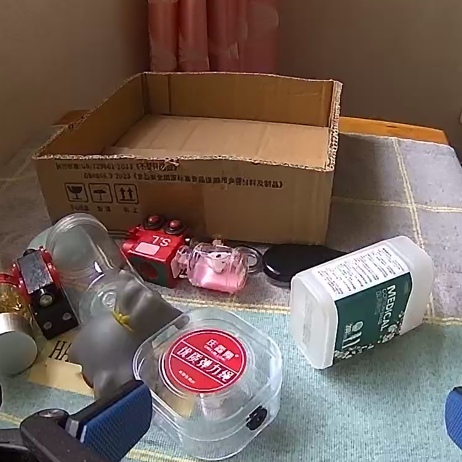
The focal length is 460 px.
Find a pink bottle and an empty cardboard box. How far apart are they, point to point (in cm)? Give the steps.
Pink bottle: at (218, 267), depth: about 33.5 cm
Empty cardboard box: at (191, 181), depth: about 34.5 cm
Offset in the image plane: about 7.2 cm
Depth offset = 34.5 - 33.5 = 1.0 cm
Total distance = sqrt(offset in the image plane^2 + depth offset^2) = sqrt(7.2^2 + 1.0^2) = 7.3 cm
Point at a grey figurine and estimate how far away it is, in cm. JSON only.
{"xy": [120, 333], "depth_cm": 25.6}
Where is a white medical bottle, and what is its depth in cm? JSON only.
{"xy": [362, 299], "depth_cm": 26.5}
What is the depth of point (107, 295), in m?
0.27
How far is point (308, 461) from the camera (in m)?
0.25
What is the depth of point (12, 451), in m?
0.08
